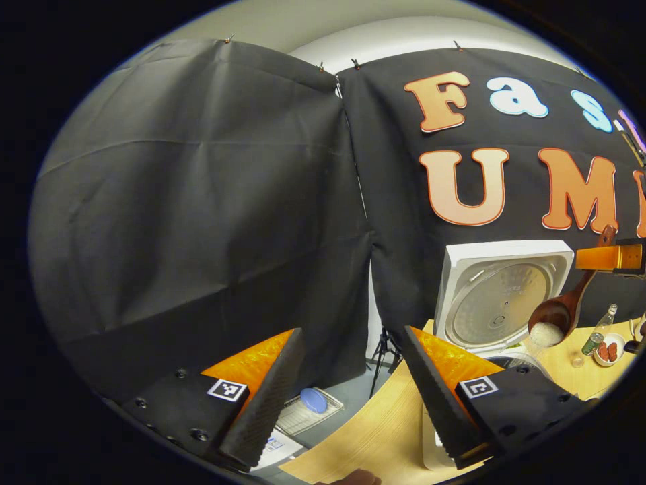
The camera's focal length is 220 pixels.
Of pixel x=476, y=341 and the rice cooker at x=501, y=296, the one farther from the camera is pixel x=476, y=341.
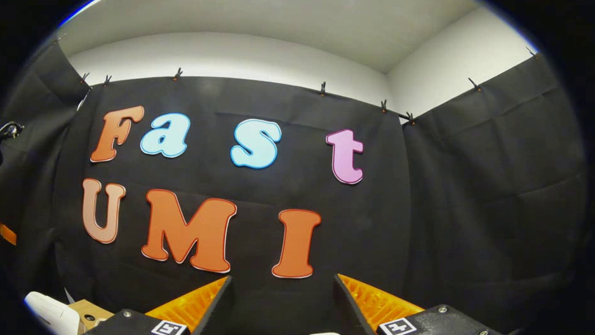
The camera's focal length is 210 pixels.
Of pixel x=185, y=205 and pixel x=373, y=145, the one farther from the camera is pixel x=373, y=145.
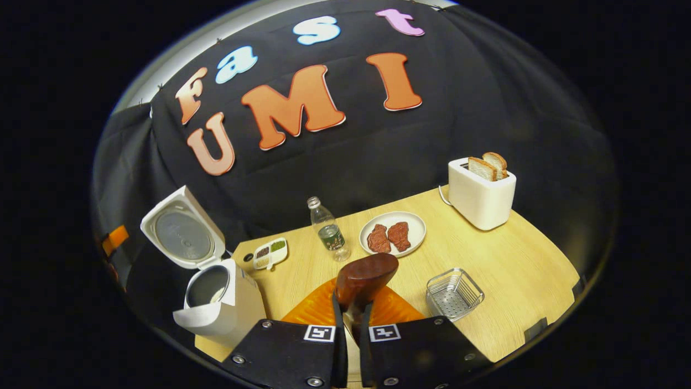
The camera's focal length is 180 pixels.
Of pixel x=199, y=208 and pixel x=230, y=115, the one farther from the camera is pixel x=230, y=115.
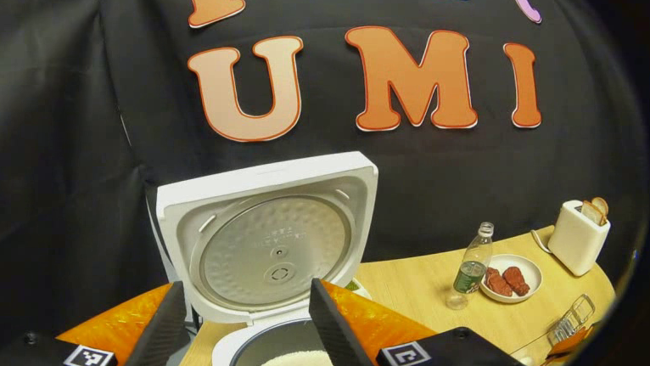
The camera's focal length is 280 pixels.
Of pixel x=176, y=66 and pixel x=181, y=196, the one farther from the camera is pixel x=176, y=66.
